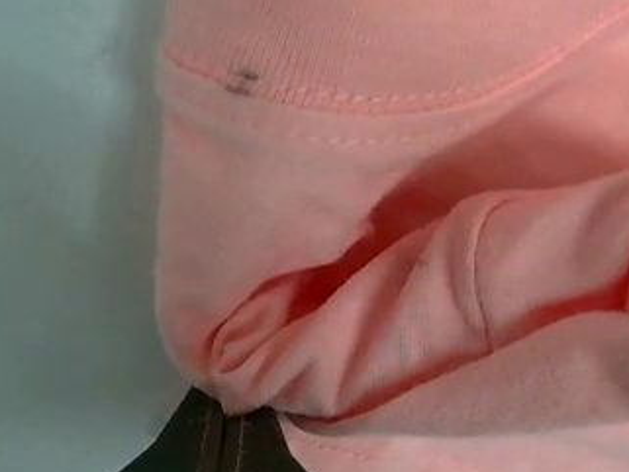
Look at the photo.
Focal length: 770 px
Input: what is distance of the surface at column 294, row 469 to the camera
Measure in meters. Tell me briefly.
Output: Looks like 0.098 meters.
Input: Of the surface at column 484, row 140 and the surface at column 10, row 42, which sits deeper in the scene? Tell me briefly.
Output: I think the surface at column 484, row 140.
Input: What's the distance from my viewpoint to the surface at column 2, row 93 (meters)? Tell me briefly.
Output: Roughly 0.119 meters from the viewpoint.
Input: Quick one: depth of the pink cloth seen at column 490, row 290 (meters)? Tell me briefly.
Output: 0.134 meters, roughly.
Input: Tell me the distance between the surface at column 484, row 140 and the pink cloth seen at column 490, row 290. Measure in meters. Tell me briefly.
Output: The distance is about 0.026 meters.
